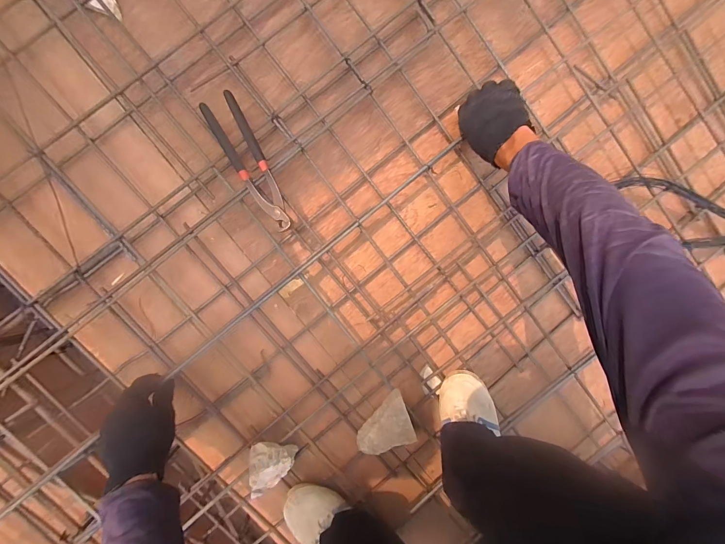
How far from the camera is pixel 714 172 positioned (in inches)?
24.81

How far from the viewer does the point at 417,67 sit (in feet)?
1.83

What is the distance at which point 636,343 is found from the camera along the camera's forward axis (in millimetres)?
220

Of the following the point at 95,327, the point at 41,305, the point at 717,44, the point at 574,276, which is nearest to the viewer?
the point at 574,276

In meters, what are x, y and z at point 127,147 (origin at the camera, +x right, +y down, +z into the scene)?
(-0.370, -0.196, 0.511)

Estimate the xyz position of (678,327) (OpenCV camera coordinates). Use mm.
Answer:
(210, 37, 215)

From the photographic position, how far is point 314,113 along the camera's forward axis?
0.53 meters

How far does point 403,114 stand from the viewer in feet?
1.84

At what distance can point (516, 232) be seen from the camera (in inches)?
23.20

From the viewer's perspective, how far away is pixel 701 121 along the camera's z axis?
23.62 inches

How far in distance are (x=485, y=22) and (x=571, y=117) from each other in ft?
0.75

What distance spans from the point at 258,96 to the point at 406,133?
24.9 cm

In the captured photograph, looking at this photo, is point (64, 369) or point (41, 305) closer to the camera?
point (41, 305)

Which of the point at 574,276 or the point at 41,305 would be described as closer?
the point at 574,276

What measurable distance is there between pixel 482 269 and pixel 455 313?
3.73 inches

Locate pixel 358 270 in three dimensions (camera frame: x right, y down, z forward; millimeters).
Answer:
(-7, -2, 577)

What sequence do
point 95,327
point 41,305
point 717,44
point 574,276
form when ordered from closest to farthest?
1. point 574,276
2. point 41,305
3. point 95,327
4. point 717,44

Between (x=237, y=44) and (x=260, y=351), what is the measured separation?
504 mm

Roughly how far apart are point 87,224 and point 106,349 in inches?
8.55

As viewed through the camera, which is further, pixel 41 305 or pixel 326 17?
pixel 326 17

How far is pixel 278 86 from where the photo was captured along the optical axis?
1.779 ft

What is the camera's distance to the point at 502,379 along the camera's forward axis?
621 mm

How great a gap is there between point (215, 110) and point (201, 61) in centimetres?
7.7
